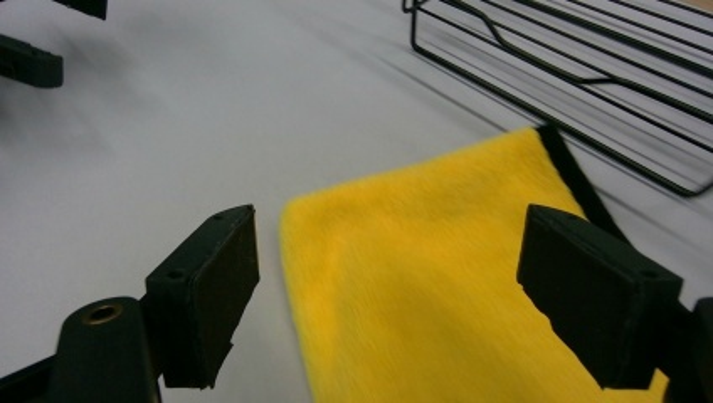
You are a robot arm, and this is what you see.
dist the spot at pixel (646, 42) to the cloth located at (421, 286): 249 millimeters
more distant of the spot at pixel (542, 225) / the cloth located at (421, 286): The cloth located at (421, 286)
sensor-to-spot at pixel (133, 235) distance: 202 millimeters
Euclidean distance the spot at pixel (163, 61) to the spot at pixel (666, 224): 350 millimeters
depth to the spot at pixel (646, 42): 258 millimeters
depth at the spot at pixel (666, 224): 187 millimeters
